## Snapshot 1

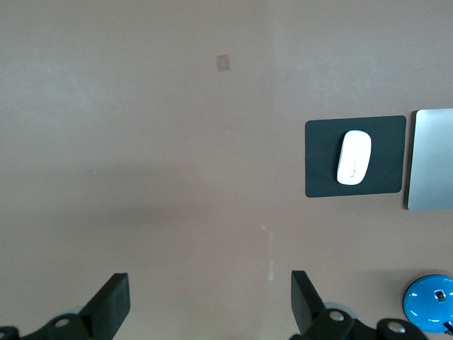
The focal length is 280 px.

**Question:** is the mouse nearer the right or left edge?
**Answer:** right

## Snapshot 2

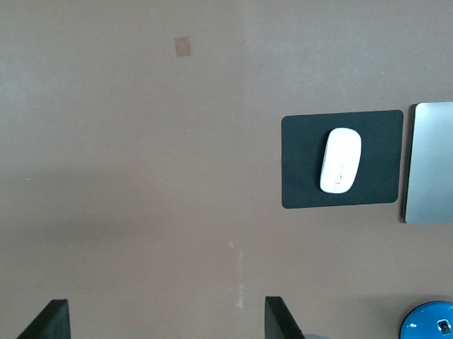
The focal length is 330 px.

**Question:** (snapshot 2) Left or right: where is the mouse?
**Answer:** right

